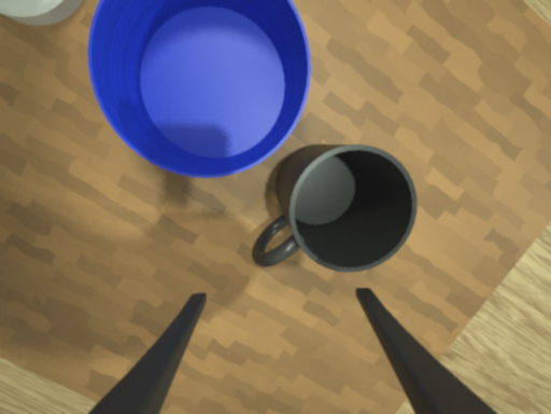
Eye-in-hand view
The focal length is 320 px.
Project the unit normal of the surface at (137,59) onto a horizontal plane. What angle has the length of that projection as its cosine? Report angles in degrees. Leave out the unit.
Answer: 11
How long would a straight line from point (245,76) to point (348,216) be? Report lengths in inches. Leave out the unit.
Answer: 5.8
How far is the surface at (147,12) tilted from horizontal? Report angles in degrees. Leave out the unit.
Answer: 81
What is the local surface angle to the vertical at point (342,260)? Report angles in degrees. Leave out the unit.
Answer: 0
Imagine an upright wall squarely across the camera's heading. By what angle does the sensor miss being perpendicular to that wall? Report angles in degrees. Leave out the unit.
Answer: 12
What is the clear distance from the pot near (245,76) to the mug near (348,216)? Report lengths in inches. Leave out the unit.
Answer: 0.6
